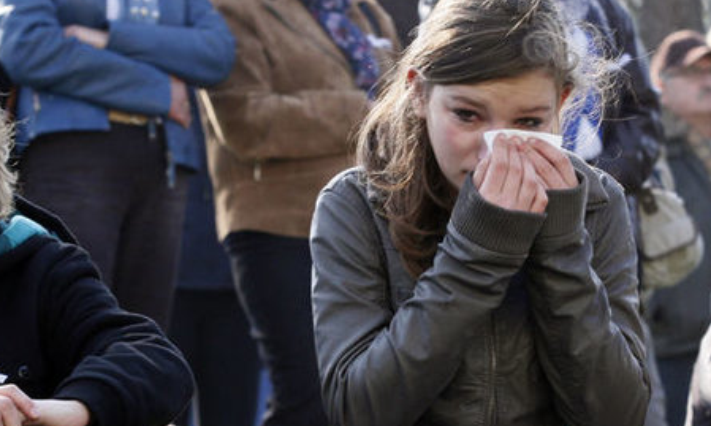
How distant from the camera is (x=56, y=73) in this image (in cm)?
1219

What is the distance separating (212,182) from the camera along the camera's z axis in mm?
14311

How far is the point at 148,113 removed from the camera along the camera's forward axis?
12.6 metres

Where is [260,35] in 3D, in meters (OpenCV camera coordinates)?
(-0.34, -0.63, 13.38)

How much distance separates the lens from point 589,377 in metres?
7.49

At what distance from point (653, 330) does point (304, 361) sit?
4.49m

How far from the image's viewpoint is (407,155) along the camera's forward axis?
7.83 metres

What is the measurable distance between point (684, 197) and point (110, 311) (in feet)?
32.1

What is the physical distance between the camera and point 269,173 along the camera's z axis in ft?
42.3

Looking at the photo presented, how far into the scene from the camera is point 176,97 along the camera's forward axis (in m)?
12.8

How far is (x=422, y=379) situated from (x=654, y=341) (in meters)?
9.50

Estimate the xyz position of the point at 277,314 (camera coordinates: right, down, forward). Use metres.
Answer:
(-0.26, 0.34, 12.48)

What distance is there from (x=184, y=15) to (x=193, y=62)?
1.42 feet

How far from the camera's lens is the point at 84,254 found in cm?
845

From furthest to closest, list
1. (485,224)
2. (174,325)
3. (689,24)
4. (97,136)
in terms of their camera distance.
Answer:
(689,24)
(174,325)
(97,136)
(485,224)

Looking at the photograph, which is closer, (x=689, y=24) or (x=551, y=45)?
(x=551, y=45)

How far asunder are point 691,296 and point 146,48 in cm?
473

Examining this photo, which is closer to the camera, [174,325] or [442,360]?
[442,360]

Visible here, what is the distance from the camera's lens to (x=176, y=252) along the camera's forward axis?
42.2 feet

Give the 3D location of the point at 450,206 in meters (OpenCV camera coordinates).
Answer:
(0.20, -0.01, 7.84)

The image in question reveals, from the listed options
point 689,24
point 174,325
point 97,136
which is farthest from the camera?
point 689,24

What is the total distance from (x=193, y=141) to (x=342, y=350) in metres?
6.05

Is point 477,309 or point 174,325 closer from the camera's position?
point 477,309
